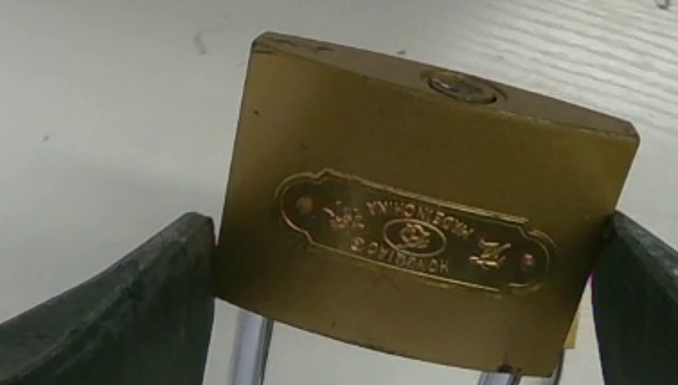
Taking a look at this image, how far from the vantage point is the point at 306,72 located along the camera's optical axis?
128 millimetres

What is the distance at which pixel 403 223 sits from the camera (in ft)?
0.433

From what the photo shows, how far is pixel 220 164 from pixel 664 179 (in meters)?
0.204

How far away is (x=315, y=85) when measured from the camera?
0.419 ft

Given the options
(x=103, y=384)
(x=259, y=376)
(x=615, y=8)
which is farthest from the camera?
(x=615, y=8)

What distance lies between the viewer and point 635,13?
1.128 ft

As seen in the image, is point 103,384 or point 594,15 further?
point 594,15

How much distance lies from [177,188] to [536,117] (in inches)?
10.23

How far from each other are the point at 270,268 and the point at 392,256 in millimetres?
22

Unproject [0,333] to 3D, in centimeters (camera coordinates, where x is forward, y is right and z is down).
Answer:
(9.6, -3.9, 1.6)

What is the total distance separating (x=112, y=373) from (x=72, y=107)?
28.7cm

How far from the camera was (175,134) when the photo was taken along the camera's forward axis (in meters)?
0.361

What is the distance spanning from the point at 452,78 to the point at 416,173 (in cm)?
1.9

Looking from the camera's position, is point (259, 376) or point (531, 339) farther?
point (259, 376)

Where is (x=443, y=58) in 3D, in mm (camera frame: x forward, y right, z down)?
(351, 48, -62)

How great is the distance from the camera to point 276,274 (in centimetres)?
14.1

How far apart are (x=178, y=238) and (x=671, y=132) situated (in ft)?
0.926

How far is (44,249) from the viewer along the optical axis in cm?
36.8

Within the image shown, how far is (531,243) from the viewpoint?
0.431 ft

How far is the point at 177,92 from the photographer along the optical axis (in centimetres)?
36.0

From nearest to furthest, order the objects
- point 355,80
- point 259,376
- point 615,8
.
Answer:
point 355,80
point 259,376
point 615,8

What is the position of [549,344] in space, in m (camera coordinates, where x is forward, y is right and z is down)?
(0.140, 0.038, 0.027)
